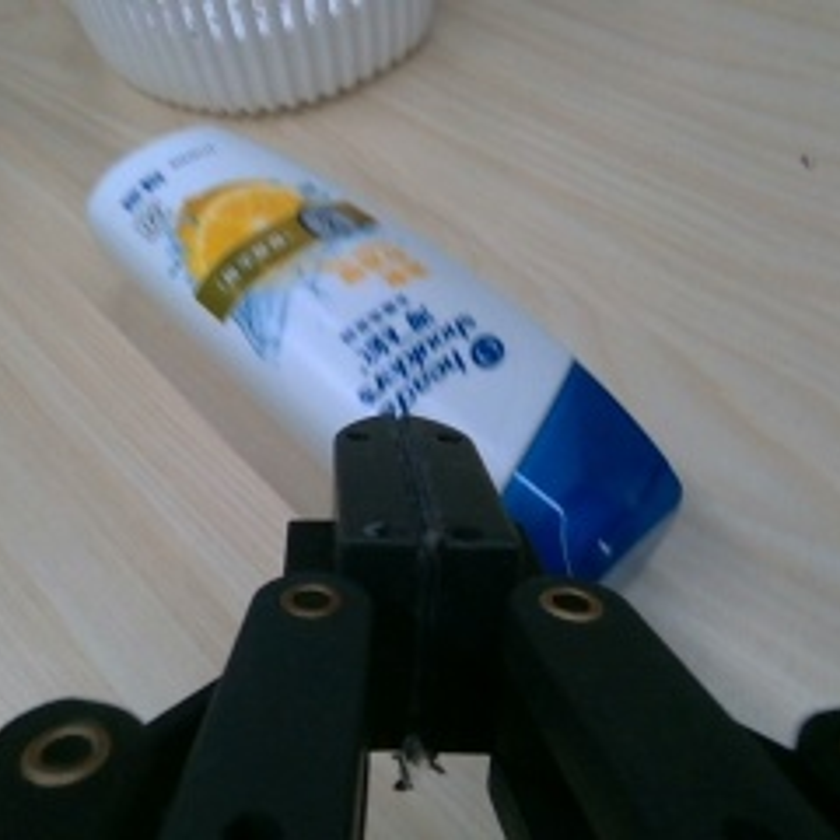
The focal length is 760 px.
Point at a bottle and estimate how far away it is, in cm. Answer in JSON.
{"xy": [351, 323], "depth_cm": 16.7}
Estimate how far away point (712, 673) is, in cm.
15.0
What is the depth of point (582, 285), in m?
0.209
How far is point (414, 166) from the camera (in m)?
0.246
